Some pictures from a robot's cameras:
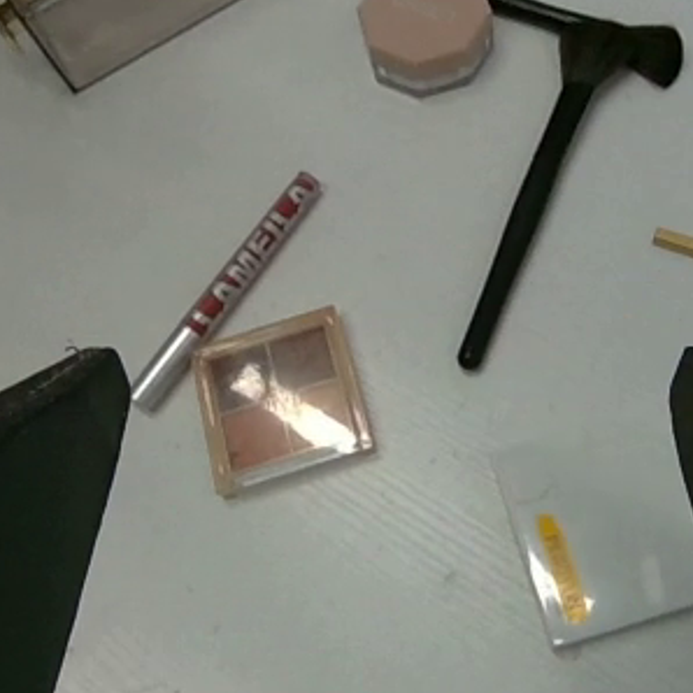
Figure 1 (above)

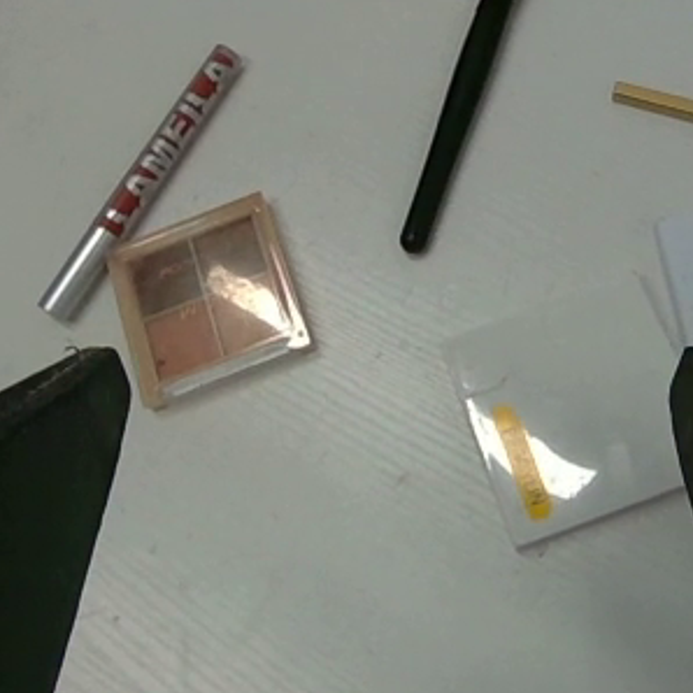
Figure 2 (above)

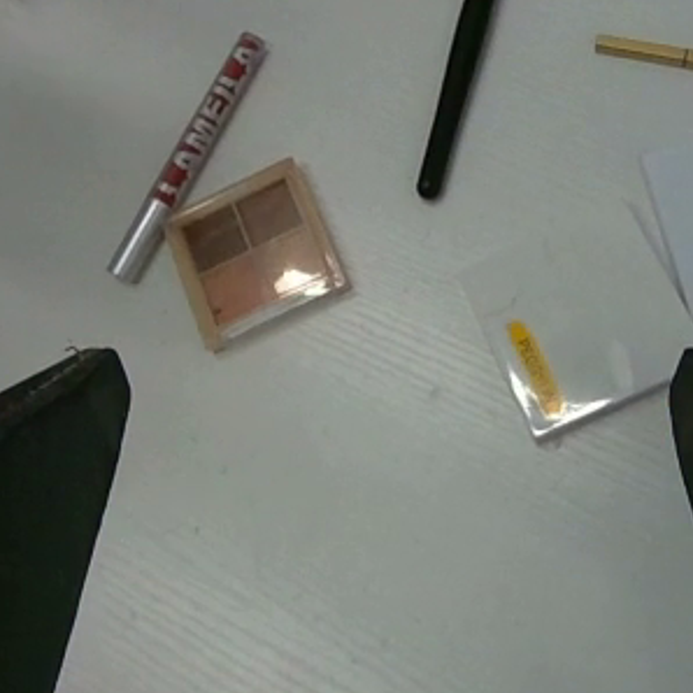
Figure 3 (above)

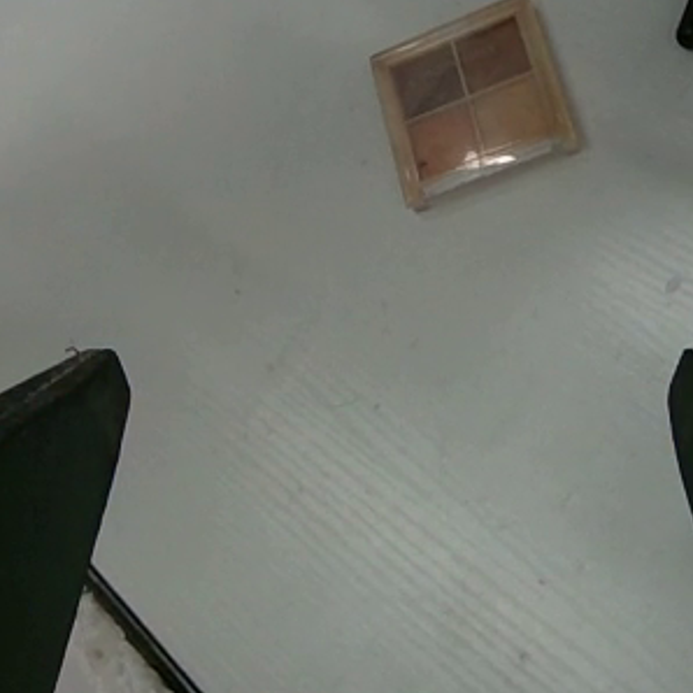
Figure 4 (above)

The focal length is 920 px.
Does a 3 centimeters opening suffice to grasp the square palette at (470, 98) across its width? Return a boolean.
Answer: false
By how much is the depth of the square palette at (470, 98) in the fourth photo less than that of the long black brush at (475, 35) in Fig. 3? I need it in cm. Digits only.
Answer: 6.7
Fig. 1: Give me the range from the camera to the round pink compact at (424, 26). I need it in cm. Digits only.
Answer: 45.0
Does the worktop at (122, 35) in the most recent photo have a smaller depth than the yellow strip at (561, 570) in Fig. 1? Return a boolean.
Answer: false
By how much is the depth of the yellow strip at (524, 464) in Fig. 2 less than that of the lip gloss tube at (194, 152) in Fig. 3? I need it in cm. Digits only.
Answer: 11.4
